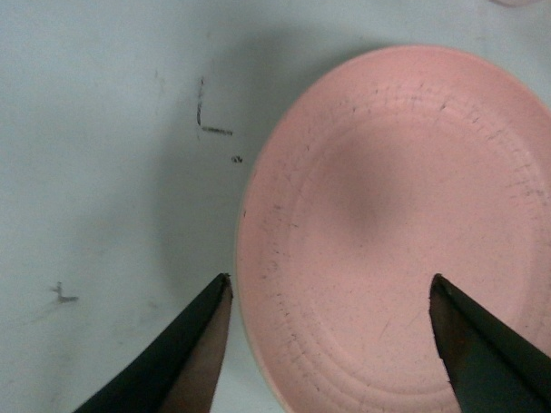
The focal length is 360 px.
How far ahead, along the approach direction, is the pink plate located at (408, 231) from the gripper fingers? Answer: 94 mm
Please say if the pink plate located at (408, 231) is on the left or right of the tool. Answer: right
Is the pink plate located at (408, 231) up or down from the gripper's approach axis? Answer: down
